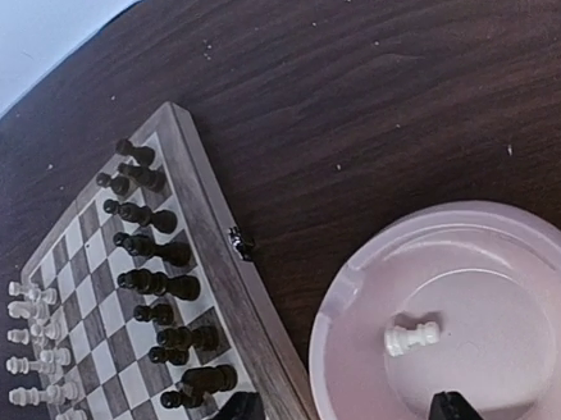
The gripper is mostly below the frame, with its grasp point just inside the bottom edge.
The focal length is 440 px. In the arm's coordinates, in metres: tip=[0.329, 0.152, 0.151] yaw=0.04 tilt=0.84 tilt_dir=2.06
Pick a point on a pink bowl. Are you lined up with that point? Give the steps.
Pink bowl: at (514, 350)
Going straight down, the gripper lands at: (463, 360)
Error right in the picture ≈ 0.027 m
Error up in the picture ≈ 0.003 m
Picture right, in the arm's axes = (cos(yaw), sin(yaw)) = (cos(0.04), sin(0.04)) = (0.999, 0.040)
Picture up, in the arm's axes = (-sin(yaw), cos(yaw)) = (-0.040, 0.999)
Move = error right × picture right + error up × picture up = 0.027 × (0.999, 0.040) + 0.003 × (-0.040, 0.999) = (0.027, 0.004) m
New position = tip + move = (0.329, 0.152) + (0.027, 0.004) = (0.356, 0.156) m
Length of the move = √(0.027² + 0.004²) = 0.027 m
Lined up (within 0.02 m)? 0.027 ≥ 0.02, so no
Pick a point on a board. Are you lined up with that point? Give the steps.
Board: at (78, 260)
Going straight down, the gripper lands at: (463, 360)
Error right in the picture ≈ -0.321 m
Error up in the picture ≈ 0.069 m
Picture right, in the arm's axes = (cos(yaw), sin(yaw)) = (cos(0.04), sin(0.04)) = (0.999, 0.040)
Picture up, in the arm's axes = (-sin(yaw), cos(yaw)) = (-0.040, 0.999)
Move = error right × picture right + error up × picture up = -0.321 × (0.999, 0.040) + 0.069 × (-0.040, 0.999) = (-0.323, 0.056) m
New position = tip + move = (0.329, 0.152) + (-0.323, 0.056) = (0.006, 0.208) m
Length of the move = √((-0.323)² + 0.056²) = 0.328 m
Lined up (within 0.02 m)? 0.328 ≥ 0.02, so no
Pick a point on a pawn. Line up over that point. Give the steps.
Pawn: at (160, 314)
Going straight down, the gripper lands at: (463, 360)
Error right in the picture ≈ -0.191 m
Error up in the picture ≈ 0.027 m
Picture right, in the arm's axes = (cos(yaw), sin(yaw)) = (cos(0.04), sin(0.04)) = (0.999, 0.040)
Picture up, in the arm's axes = (-sin(yaw), cos(yaw)) = (-0.040, 0.999)
Move = error right × picture right + error up × picture up = -0.191 × (0.999, 0.040) + 0.027 × (-0.040, 0.999) = (-0.192, 0.019) m
New position = tip + move = (0.329, 0.152) + (-0.192, 0.019) = (0.137, 0.171) m
Length of the move = √((-0.192)² + 0.019²) = 0.193 m
Lined up already (within 0.02 m)? 0.193 ≥ 0.02, so no
